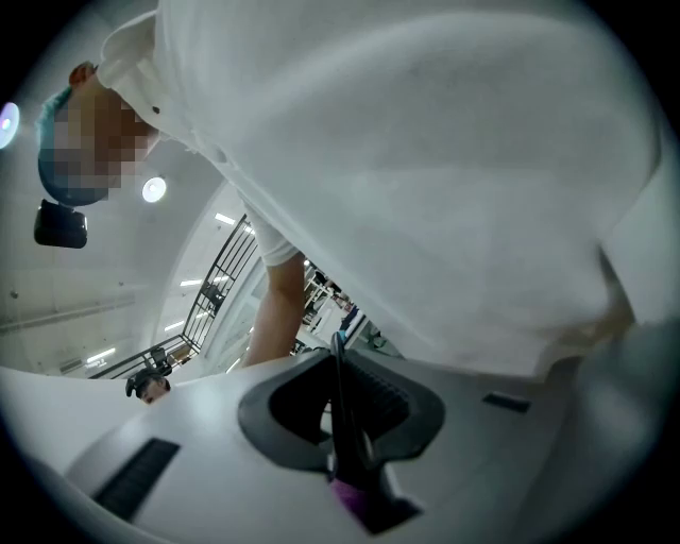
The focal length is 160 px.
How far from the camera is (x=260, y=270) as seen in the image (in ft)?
11.500

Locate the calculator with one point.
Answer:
(337, 367)

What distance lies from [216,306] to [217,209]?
288.4 centimetres

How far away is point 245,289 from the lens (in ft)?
11.368

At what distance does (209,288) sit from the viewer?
12.007 ft

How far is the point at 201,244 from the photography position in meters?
4.262

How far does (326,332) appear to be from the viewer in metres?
1.496

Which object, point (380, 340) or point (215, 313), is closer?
point (380, 340)

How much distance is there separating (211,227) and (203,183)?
1.651 meters

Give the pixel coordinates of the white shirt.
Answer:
(425, 160)

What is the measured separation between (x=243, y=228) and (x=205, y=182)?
1.602m

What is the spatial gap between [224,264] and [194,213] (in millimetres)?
1657

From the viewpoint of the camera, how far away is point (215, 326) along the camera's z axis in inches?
130.74

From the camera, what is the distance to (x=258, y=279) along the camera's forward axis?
11.517 feet

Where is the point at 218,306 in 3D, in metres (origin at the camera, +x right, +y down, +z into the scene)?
(-3.154, 0.940, 3.634)

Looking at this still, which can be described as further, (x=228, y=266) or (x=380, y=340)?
(x=228, y=266)

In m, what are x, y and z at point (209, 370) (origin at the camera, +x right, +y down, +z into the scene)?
(-3.496, 2.726, 3.283)

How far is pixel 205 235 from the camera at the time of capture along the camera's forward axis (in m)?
4.212
